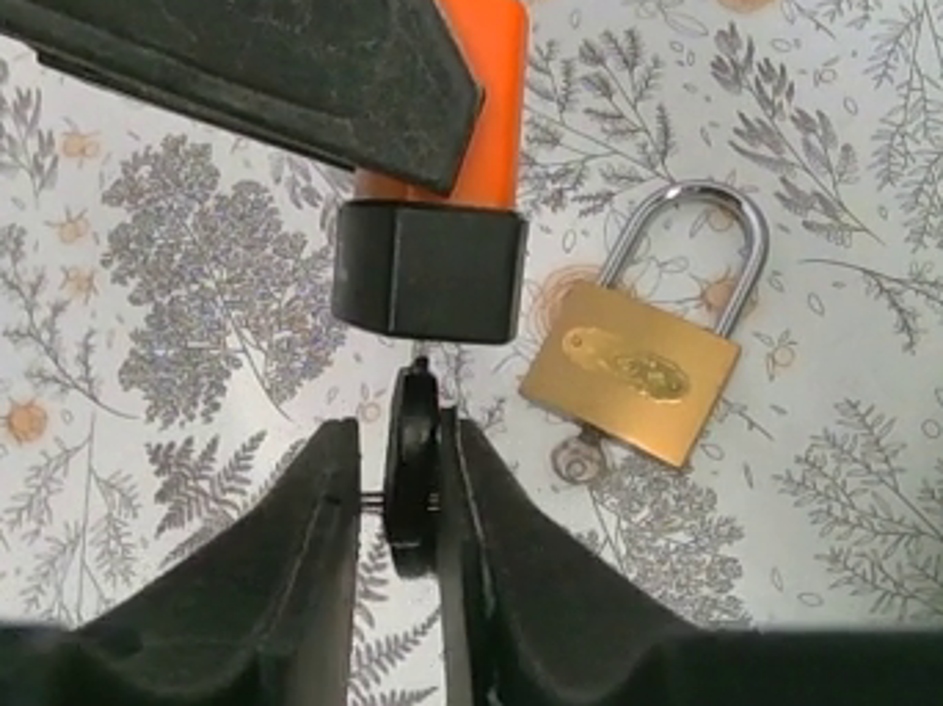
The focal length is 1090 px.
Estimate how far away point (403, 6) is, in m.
0.119
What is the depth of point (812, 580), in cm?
36.6
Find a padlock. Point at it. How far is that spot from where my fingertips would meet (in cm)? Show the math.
Where the fingertips would meet: pixel (398, 441), depth ≈ 14.9 cm
Padlock: pixel (632, 370), depth ≈ 39.2 cm
Ahead = object depth - fingertip depth = 39.2 - 14.9 = 24.3 cm
Right of the fingertips ≈ 8.2 cm
Down from the fingertips ≈ 0.6 cm
Total distance = √(ahead² + right² + down²) = √(24.3² + 8.2² + 0.6²) = 25.7 cm
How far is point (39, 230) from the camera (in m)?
0.516
